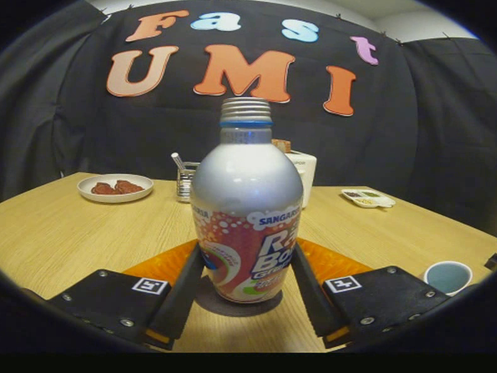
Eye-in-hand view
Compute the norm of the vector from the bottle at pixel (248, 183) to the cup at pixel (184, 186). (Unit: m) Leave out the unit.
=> 0.381
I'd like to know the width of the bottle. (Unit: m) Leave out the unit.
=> 0.059
